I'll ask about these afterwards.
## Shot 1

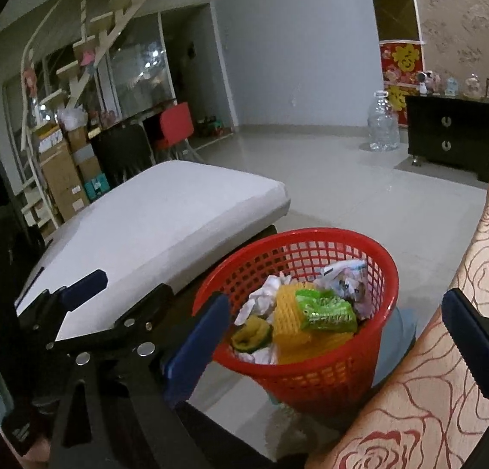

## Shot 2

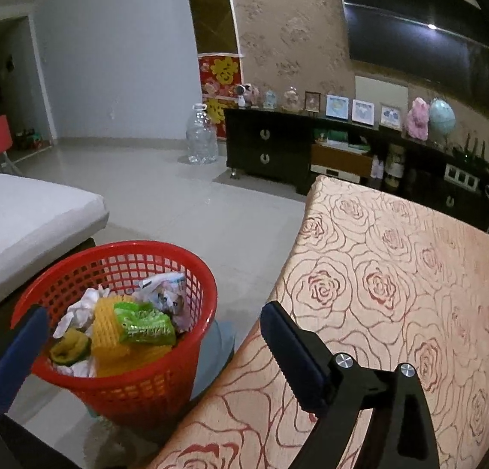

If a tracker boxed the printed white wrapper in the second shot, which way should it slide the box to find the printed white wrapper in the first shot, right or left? Right.
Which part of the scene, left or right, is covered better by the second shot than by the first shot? Right.
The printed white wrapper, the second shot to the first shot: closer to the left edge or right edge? Right edge.
